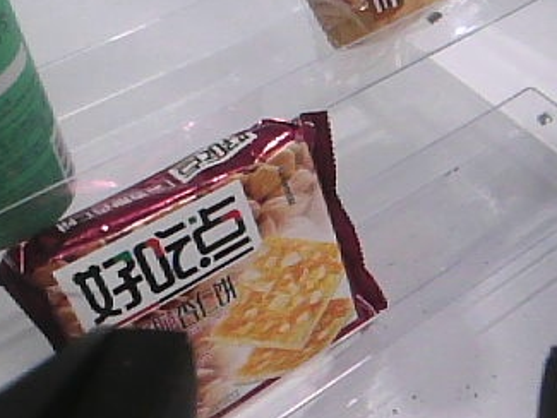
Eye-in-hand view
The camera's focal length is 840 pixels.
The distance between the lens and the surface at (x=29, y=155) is 34.5 centimeters.
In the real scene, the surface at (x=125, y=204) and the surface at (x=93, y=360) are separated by 24.0 centimeters, point to point.
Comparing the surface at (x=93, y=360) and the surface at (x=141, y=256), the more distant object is the surface at (x=141, y=256).
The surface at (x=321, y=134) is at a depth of 37.1 centimeters.
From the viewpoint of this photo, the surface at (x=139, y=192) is 35.0 centimeters away.
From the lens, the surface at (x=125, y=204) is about 34.4 centimeters away.
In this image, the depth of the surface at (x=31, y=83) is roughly 33.8 centimeters.
